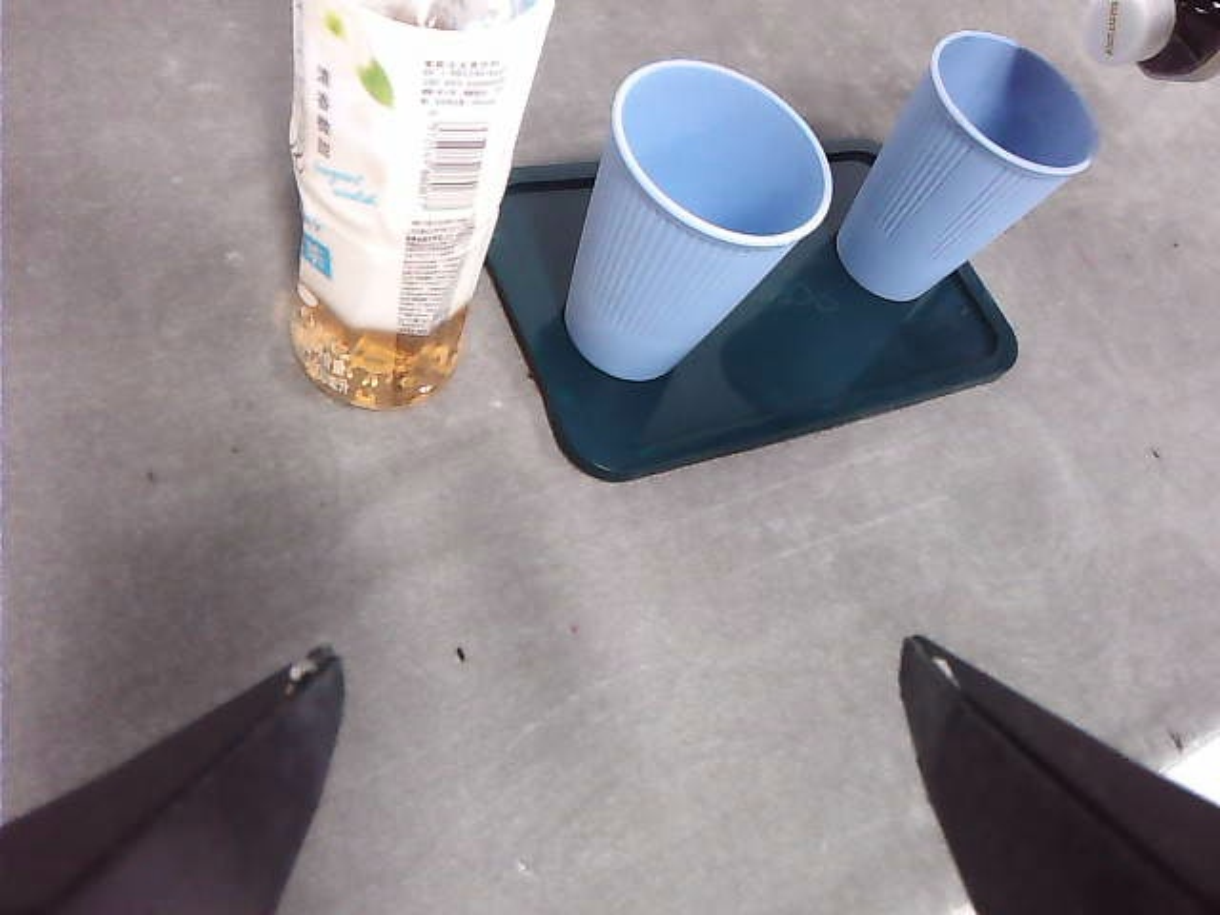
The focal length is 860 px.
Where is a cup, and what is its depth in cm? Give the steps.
Location: (713, 176)
Opposite edges: (669, 368), (740, 76)
Apparent size = sqrt((740 - 669)^2 + (368 - 76)^2) = 301 px
Actual size: about 11.9 cm
Depth = focal length * actual size / apparent size = 860 * 11.9 / 301 = 34.0 cm
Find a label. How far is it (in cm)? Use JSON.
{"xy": [408, 113], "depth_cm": 22.2}
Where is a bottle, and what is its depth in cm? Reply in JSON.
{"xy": [1167, 37], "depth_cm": 38.6}
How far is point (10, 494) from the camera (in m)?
0.299
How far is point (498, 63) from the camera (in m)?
0.217
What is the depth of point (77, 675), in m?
0.280
